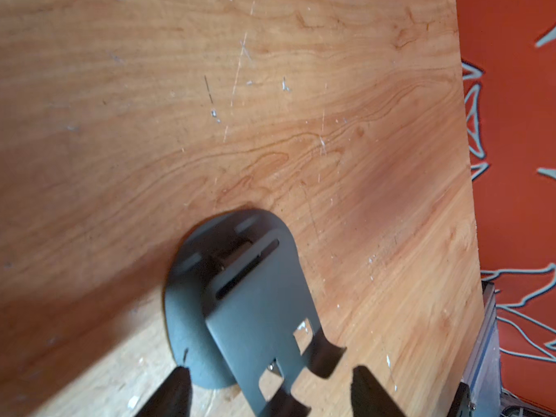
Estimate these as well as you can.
Q1. Could you work out how far sideways the hand has to go to line up with the dark grey phone stand at (x=238, y=300) in centimetres?
A1. Roughly 1.3 cm left.

Q2. How much approach distance remains between the fingertips and the dark grey phone stand at (x=238, y=300) in centimetres?
A2. I'd say 3.1 cm.

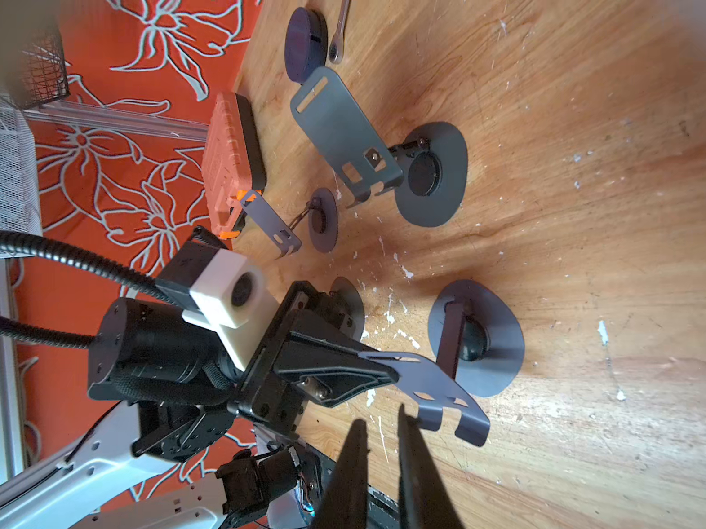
Q3. Could you work out how far sideways the hand has to go to line up with the disc at (x=431, y=191) in centimetres?
A3. Roughly 4.1 cm right.

Q4. How much approach distance remains between the fingertips and the disc at (x=431, y=191) in centimetres?
A4. I'd say 19.7 cm.

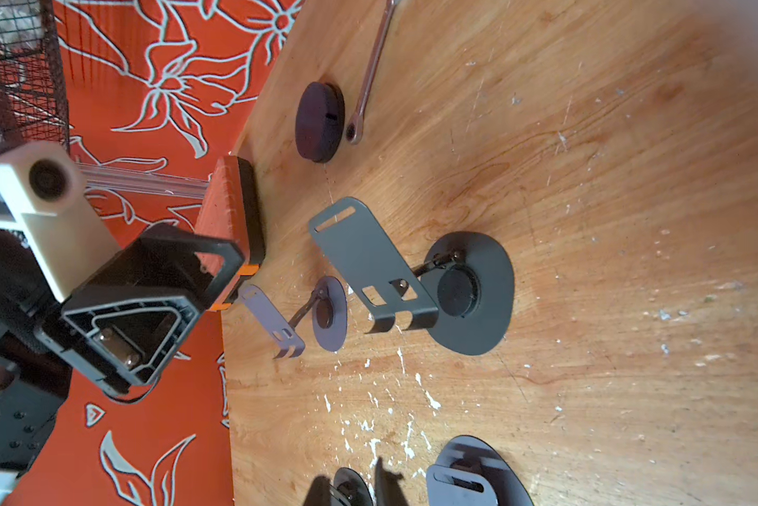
Q5. Could you work out how far sideways the hand has to go to line up with the disc at (x=471, y=288) in centimetres?
A5. Roughly 8.2 cm right.

Q6. How much approach distance remains between the fingertips and the disc at (x=471, y=288) in centimetres?
A6. I'd say 16.4 cm.

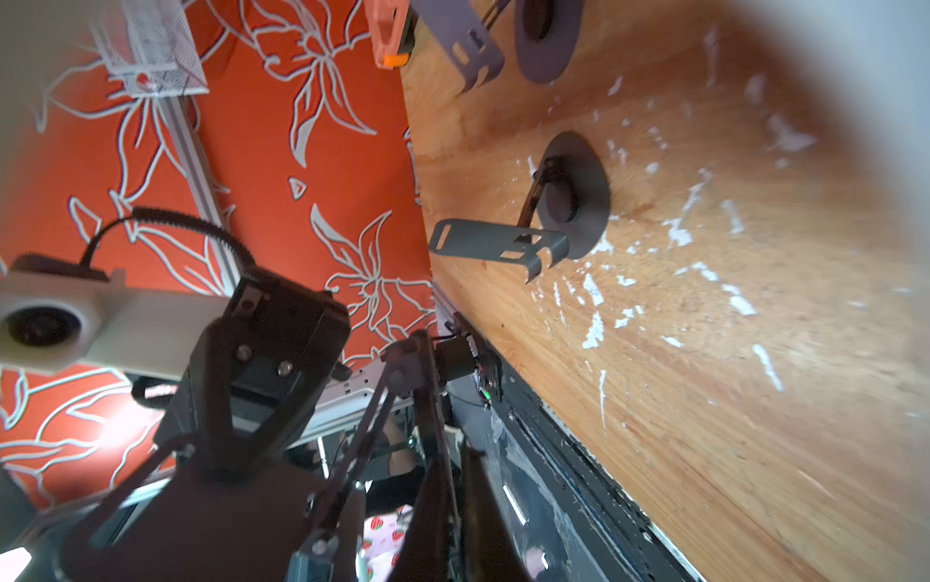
Q7. Could you work out how far sideways the hand has to go to line up with the disc at (x=586, y=227) in centimetres?
A7. Roughly 9.2 cm right.

Q8. How much approach distance remains between the fingertips and the disc at (x=586, y=227) in centimetres?
A8. I'd say 16.3 cm.

